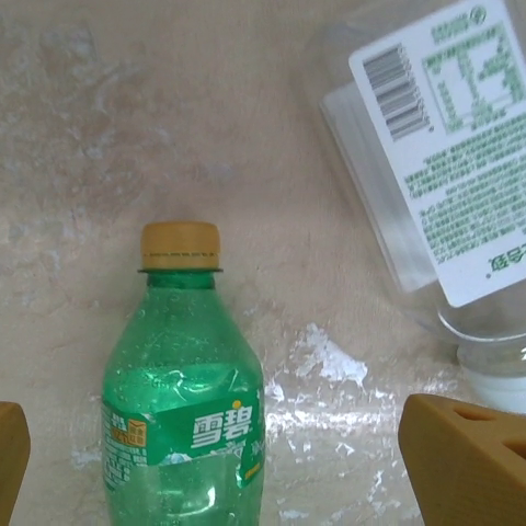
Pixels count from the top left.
Question: Measuring sideways from the green bottle located at column 183, row 416, which edge of the frame, left or right, could a ruler reach in the shortest distance?
Answer: Left

Question: If you stood where the camera is, facing the same way, which way, left or right, would you turn your head to look straight at the green bottle located at column 183, row 416?
Answer: Left

